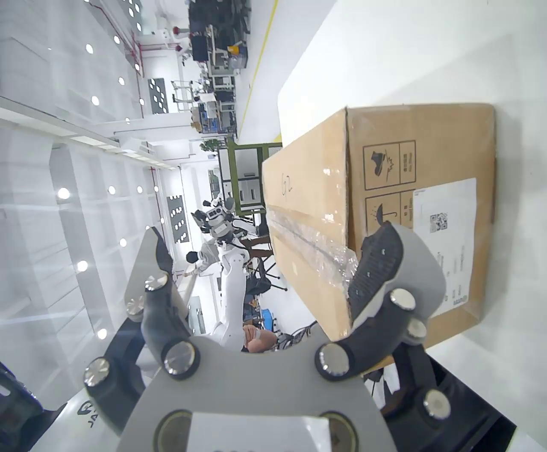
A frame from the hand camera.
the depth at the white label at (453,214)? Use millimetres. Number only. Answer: 162
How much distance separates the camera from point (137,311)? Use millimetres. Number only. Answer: 75
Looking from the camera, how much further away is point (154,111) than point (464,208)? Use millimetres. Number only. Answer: 6090
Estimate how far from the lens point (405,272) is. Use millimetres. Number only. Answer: 69
